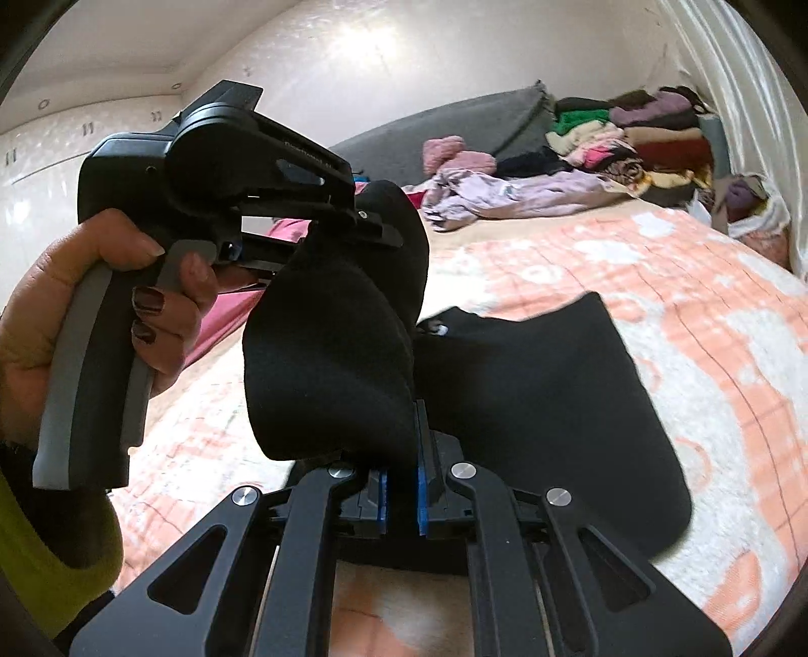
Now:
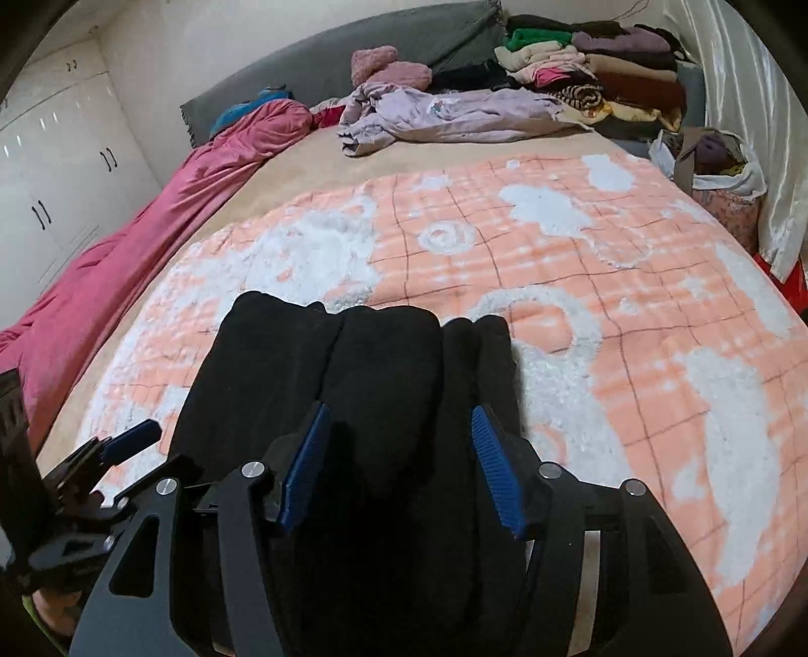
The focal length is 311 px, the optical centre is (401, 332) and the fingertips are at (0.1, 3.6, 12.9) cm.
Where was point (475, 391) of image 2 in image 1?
[592, 342]
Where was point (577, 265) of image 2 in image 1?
[638, 279]
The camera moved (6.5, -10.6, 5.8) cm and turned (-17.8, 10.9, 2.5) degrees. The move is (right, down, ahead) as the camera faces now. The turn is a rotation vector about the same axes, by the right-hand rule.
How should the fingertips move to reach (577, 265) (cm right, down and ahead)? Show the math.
In image 1: (638, 279)
Lens distortion: too large to triangulate
Depth by eye ≈ 23.8 cm
Right of the camera ≈ 15.6 cm
Down from the camera ≈ -5.9 cm
From the fingertips = (right, down, depth) − fingertips = (15.6, -5.9, 23.8) − (0.1, 3.6, 12.9) = (15.5, -9.5, 10.9) cm
Would closing now pinch that exact spot? no
